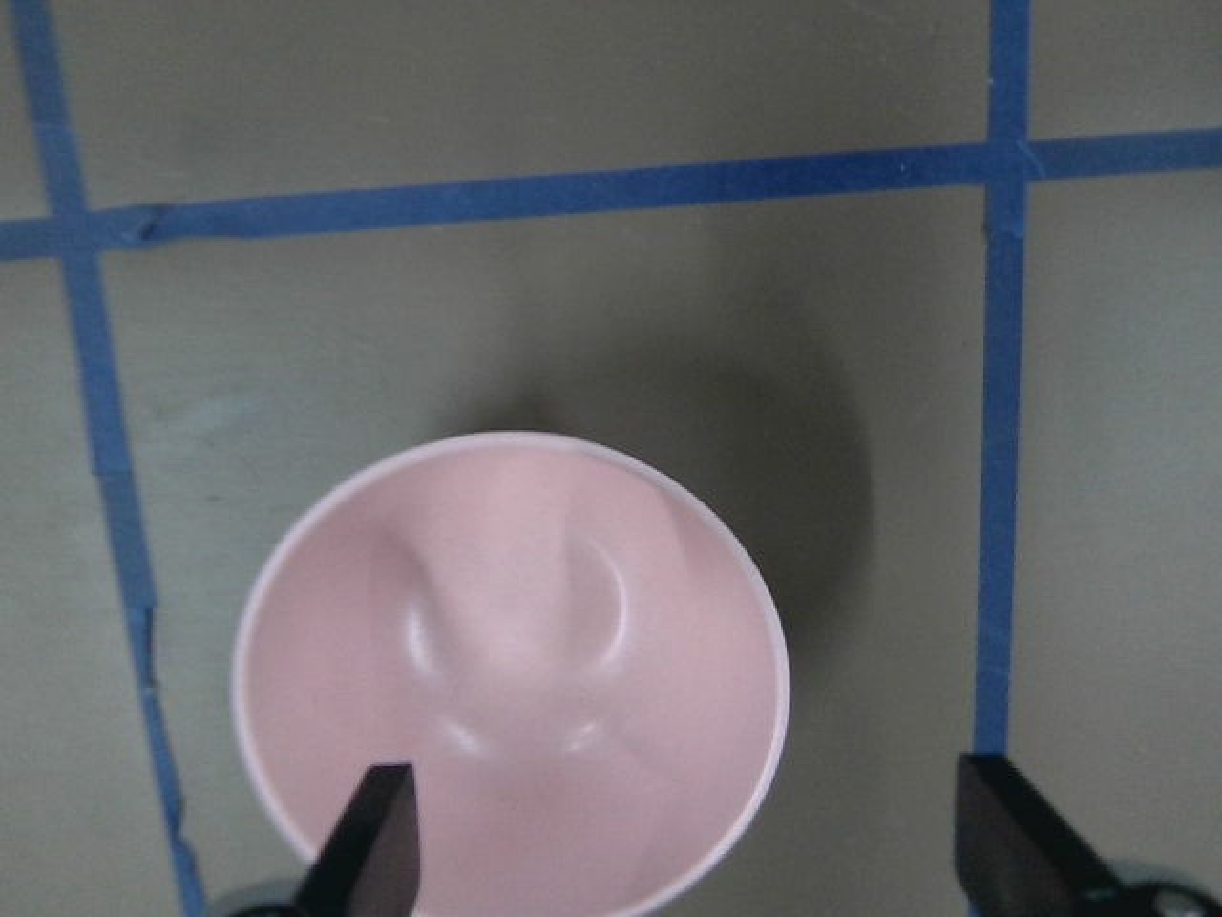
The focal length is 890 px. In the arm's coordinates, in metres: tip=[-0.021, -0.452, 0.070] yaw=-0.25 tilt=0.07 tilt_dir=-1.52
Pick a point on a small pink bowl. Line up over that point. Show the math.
Small pink bowl: pixel (510, 612)
Going straight down, the gripper lands at: (658, 642)
Error right in the picture ~ -0.039 m
Error up in the picture ~ 0.006 m
Picture right, in the arm's axes = (cos(yaw), sin(yaw)) = (cos(-0.25), sin(-0.25)) = (0.969, -0.247)
Picture up, in the arm's axes = (-sin(yaw), cos(yaw)) = (0.247, 0.969)
Move = error right * picture right + error up * picture up = -0.039 * (0.969, -0.247) + 0.006 * (0.247, 0.969) = (-0.036, 0.015) m
Goal = tip + move = (-0.021, -0.452) + (-0.036, 0.015) = (-0.057, -0.437) m
Distance to move = sqrt((-0.036)**2 + 0.015**2) = 0.039 m
Lined up before the move (within 0.02 m)? 0.039 >= 0.02, so no
